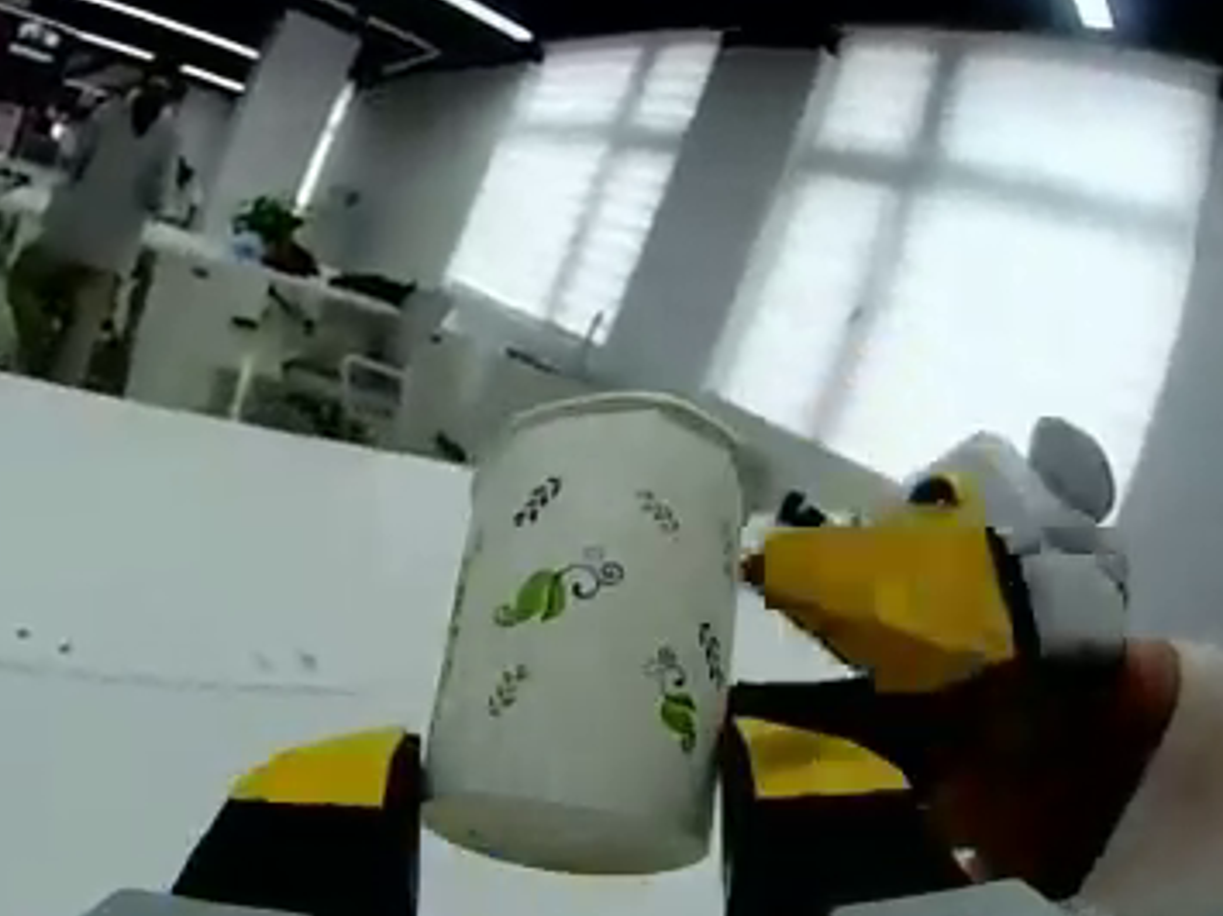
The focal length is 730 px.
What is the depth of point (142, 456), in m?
0.748
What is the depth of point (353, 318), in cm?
342.5
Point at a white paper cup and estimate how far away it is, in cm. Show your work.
Pixel: (594, 604)
Opposite edges: (453, 614), (727, 647)
Apparent size = √((727 - 453)² + (647 - 614)²) = 276 px
Physical size ≈ 4.6 cm
Distance from the camera = focal length × physical size / apparent size = 730 × 4.6 / 276 = 12.2 cm
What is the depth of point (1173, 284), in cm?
171.7
